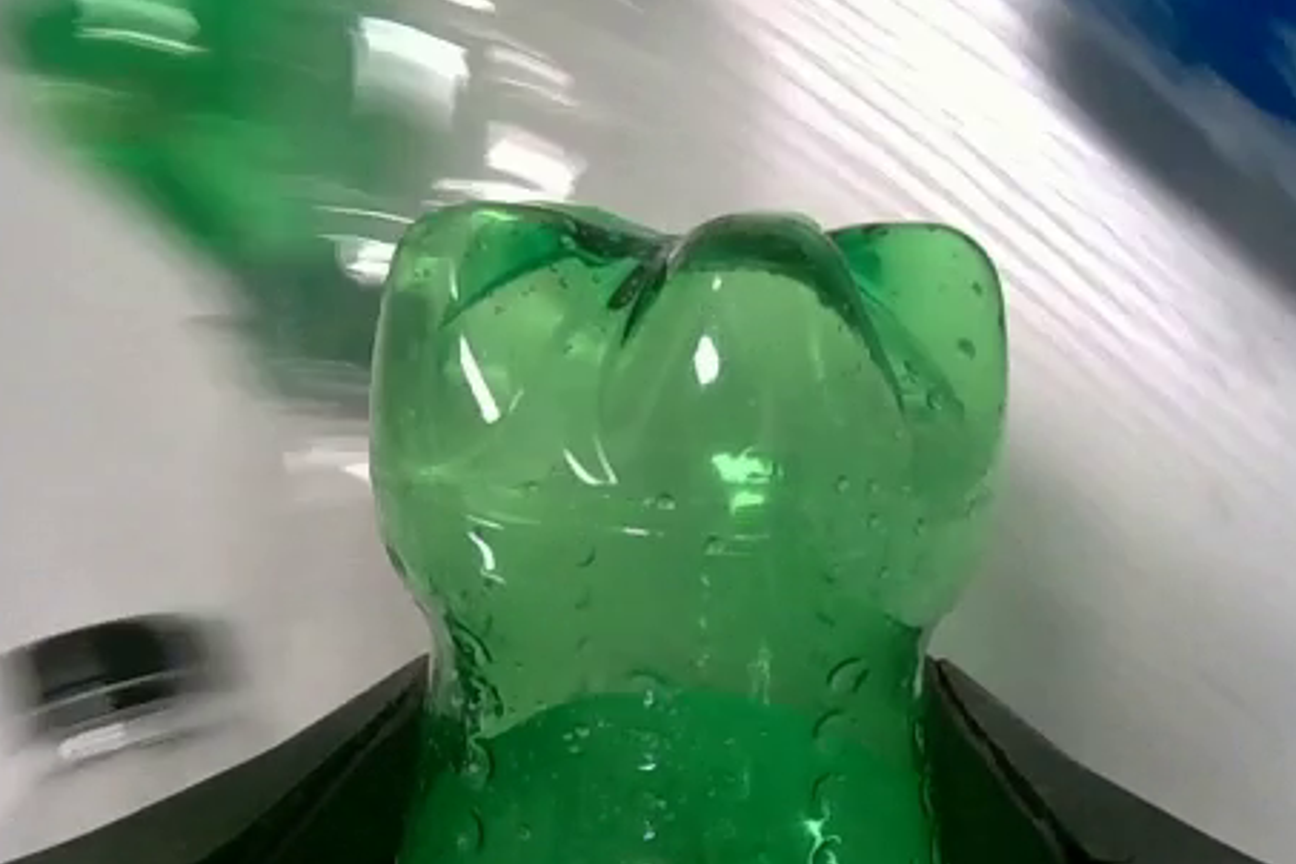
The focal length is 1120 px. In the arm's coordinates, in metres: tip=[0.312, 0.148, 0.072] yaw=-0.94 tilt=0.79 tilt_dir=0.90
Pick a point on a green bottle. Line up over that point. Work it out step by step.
Green bottle: at (682, 719)
Going straight down, the gripper lands at: (688, 685)
Error right in the picture ≈ 0.014 m
Error up in the picture ≈ 0.009 m, after correcting for the viewing angle (in raw pixels, the point is below the landing spot)
Picture right, in the arm's axes = (cos(yaw), sin(yaw)) = (cos(-0.94), sin(-0.94)) = (0.590, -0.808)
Picture up, in the arm's axes = (-sin(yaw), cos(yaw)) = (0.808, 0.590)
Move = error right × picture right + error up × picture up = 0.014 × (0.590, -0.808) + 0.009 × (0.808, 0.590) = (0.016, -0.006) m
Target = tip + move = (0.312, 0.148) + (0.016, -0.006) = (0.328, 0.142) m
Length of the move = √(0.016² + (-0.006)²) = 0.017 m
Lined up before moving (within 0.02 m)? 0.017 < 0.02, so yes
